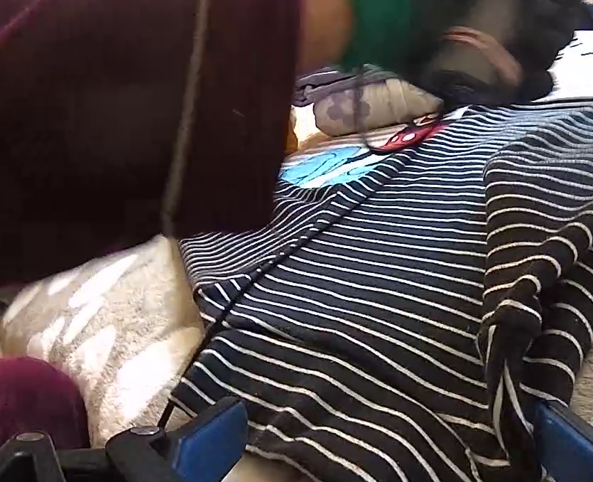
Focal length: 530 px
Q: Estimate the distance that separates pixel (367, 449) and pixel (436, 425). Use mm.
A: 24
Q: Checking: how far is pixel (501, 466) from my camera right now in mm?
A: 134
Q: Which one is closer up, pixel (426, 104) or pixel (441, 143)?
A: pixel (441, 143)
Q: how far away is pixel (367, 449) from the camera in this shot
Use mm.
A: 156
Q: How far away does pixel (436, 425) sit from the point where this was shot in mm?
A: 160
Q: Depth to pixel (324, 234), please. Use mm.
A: 341
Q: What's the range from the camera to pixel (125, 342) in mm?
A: 354
